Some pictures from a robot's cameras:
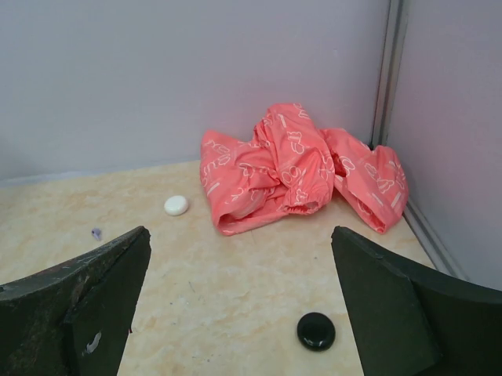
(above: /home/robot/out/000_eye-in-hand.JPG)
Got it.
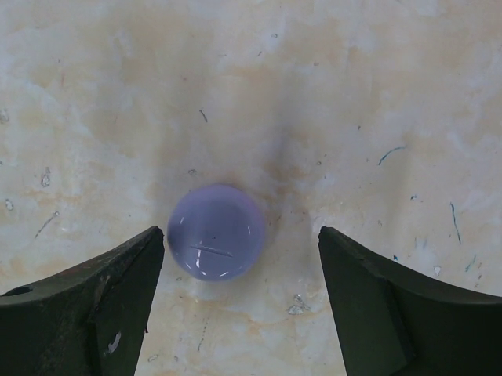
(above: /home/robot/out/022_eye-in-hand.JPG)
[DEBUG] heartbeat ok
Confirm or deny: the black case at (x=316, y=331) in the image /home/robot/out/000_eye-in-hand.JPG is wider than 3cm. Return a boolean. true
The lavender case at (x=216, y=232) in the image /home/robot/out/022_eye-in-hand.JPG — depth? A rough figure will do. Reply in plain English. It's 15cm away.
